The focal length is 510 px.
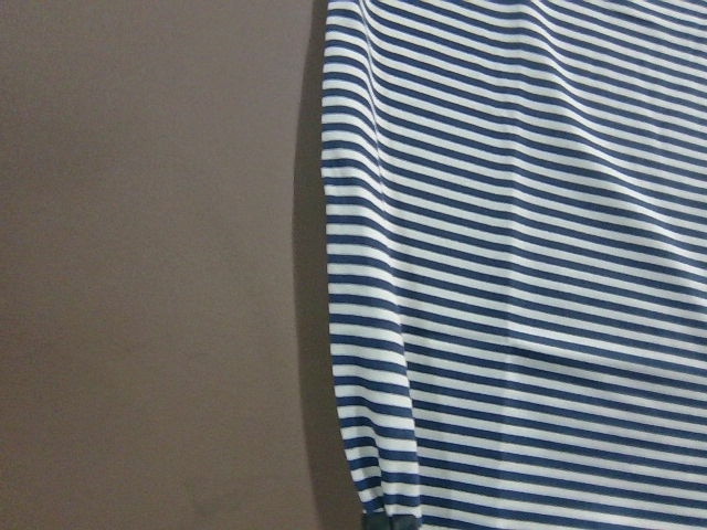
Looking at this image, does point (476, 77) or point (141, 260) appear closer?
point (141, 260)

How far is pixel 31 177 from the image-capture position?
173mm

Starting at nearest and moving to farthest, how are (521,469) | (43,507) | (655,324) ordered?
(43,507), (521,469), (655,324)

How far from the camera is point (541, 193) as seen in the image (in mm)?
211

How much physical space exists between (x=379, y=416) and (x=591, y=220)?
12.3 cm

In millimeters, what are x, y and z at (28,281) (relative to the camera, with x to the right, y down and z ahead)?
(-107, 4, 169)

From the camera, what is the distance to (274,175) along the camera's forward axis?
0.189m

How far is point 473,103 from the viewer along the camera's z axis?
0.694 feet

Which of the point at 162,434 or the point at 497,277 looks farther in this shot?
the point at 497,277

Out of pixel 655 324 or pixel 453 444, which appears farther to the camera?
pixel 655 324

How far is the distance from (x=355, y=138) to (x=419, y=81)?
0.043 metres

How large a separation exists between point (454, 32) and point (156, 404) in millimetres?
186

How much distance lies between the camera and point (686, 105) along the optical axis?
236 mm

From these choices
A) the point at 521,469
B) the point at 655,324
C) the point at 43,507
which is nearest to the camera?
the point at 43,507

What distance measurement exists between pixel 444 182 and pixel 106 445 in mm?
152

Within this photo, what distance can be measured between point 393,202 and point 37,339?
13.1 centimetres

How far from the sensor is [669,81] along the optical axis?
237 millimetres

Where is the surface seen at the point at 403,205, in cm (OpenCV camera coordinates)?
(1.9, -2.4, 19.7)

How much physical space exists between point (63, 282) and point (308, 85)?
112 millimetres

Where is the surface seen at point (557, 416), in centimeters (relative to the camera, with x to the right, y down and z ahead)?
(7.8, 5.7, 19.6)

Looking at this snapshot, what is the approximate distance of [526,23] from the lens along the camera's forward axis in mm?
221

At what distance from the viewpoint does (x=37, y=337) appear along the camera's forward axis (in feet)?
0.548

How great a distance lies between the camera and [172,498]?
0.552 feet
